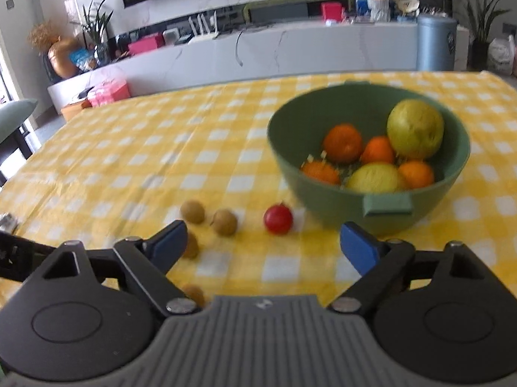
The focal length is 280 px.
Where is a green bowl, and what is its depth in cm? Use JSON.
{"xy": [429, 205], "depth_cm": 19.2}
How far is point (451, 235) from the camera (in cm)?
22.0
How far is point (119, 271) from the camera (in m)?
0.07
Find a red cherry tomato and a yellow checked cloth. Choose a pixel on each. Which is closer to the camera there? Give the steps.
Red cherry tomato: at (279, 219), depth: about 25.7 cm
Yellow checked cloth: at (156, 149), depth: about 43.8 cm
Depths: 25.7 < 43.8
Answer: red cherry tomato
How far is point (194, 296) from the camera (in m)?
0.20
